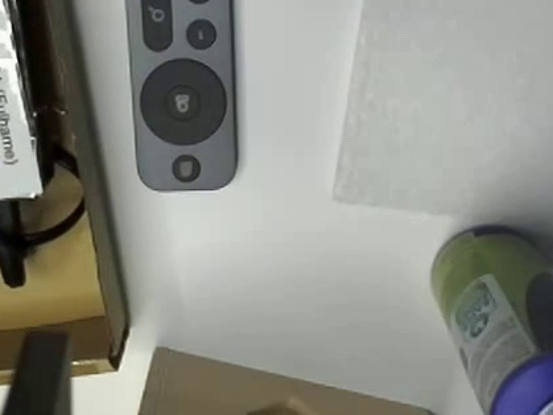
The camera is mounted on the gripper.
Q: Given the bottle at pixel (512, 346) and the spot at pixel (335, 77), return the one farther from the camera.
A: the spot at pixel (335, 77)
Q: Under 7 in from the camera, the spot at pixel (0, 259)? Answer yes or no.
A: no
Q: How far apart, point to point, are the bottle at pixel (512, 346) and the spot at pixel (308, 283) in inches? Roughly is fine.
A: 5 in
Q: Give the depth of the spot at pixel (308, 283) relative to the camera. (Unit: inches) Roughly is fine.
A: 18 in
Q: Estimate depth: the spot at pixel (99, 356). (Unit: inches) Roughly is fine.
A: 17 in
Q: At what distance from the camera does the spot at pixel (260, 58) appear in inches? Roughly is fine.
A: 17 in
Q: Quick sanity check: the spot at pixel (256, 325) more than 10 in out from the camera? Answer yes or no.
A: yes
